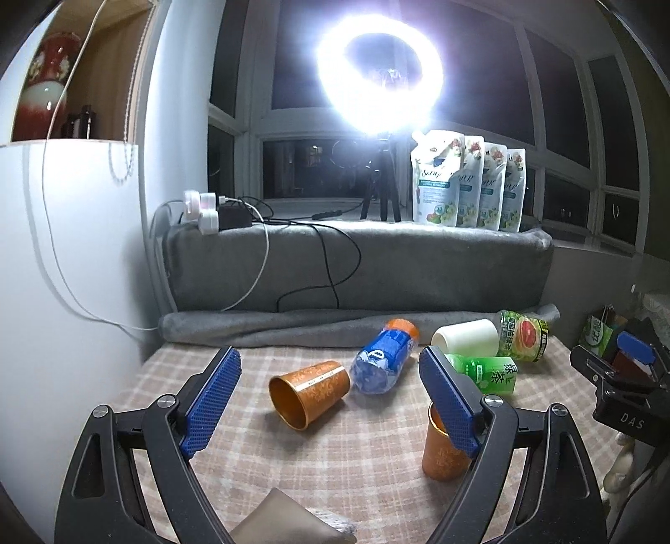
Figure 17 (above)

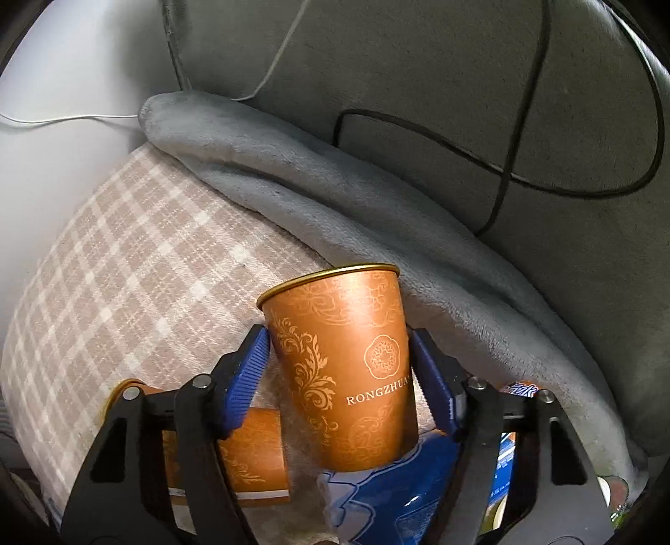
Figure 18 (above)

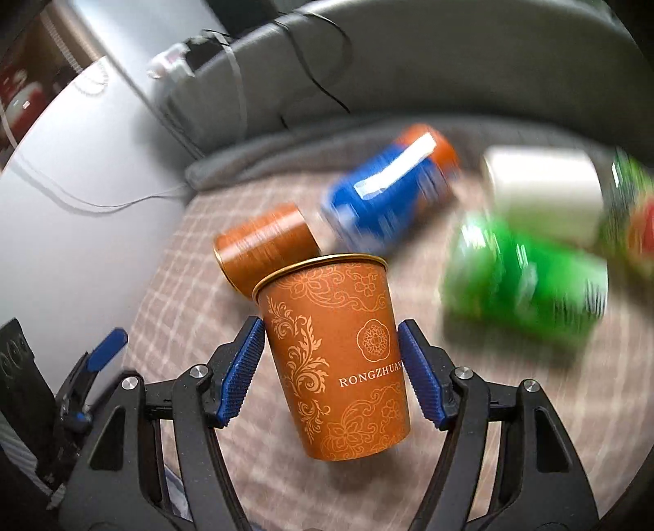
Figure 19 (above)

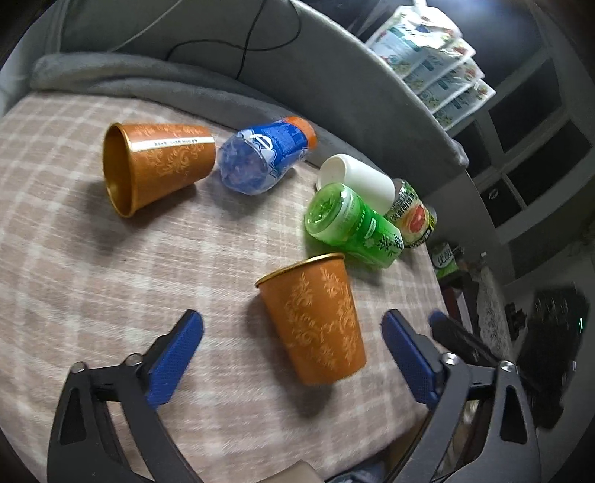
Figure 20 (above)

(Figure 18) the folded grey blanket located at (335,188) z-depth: 142 mm
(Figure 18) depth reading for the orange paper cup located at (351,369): 88 mm
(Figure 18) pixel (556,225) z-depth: 84 mm
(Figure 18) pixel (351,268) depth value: 97 mm
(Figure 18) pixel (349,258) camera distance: 144 mm
